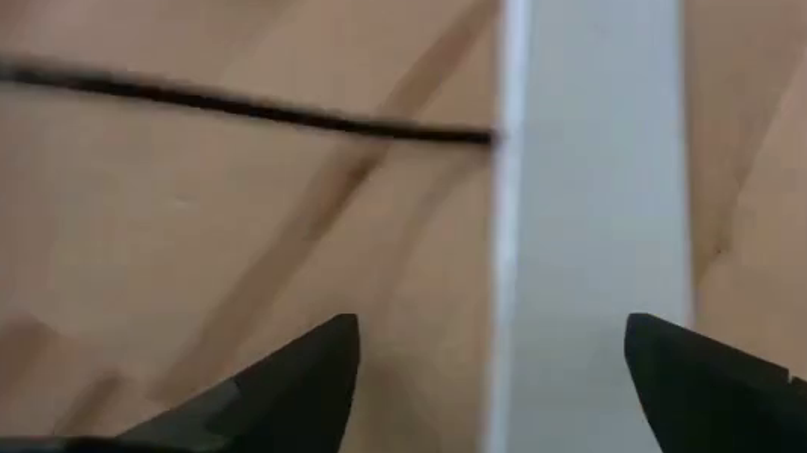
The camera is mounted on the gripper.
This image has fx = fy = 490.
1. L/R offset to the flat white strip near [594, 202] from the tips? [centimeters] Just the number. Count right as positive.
3.0
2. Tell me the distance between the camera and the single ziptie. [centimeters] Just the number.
11.7
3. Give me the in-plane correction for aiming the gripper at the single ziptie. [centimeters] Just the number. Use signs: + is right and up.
[-6.2, 4.9]
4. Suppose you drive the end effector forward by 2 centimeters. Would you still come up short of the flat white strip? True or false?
true
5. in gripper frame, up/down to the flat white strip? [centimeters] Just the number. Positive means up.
2.3
